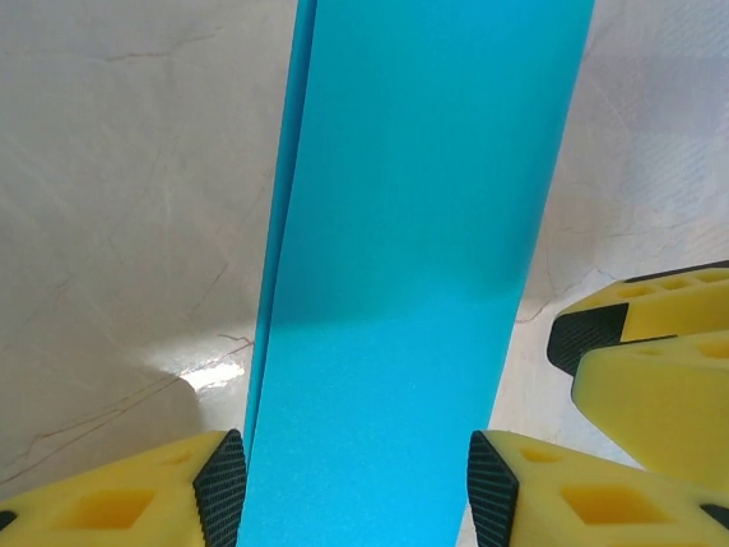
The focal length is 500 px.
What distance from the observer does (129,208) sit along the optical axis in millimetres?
74

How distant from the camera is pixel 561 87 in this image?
0.151 metres

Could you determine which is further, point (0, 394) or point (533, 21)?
point (533, 21)

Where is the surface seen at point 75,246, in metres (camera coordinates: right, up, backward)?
(-0.042, 0.004, -0.071)

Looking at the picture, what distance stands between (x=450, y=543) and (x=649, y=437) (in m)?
0.111

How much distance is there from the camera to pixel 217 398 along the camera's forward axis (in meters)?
0.096

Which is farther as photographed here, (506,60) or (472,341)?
(472,341)

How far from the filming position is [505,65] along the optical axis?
0.421 feet

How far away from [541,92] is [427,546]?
15.5 centimetres

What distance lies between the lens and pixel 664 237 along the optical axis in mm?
278

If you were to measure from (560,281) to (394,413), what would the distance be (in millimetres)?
95

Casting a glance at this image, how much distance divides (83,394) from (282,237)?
0.140ft

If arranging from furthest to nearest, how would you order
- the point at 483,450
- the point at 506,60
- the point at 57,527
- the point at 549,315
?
the point at 549,315 > the point at 506,60 > the point at 483,450 > the point at 57,527

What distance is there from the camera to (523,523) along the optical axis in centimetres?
6.7

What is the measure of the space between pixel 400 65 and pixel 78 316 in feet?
0.253

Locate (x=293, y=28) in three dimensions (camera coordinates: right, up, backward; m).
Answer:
(-0.012, 0.042, -0.085)

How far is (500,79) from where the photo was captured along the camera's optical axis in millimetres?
129

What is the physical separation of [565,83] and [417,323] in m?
0.087

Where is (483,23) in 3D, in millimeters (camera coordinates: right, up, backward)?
(28, 59, -118)

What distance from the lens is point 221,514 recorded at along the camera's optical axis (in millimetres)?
79

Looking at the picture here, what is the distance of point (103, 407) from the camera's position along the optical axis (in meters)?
0.080

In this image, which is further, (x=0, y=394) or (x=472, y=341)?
(x=472, y=341)

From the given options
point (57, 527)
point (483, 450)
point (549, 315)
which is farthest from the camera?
point (549, 315)
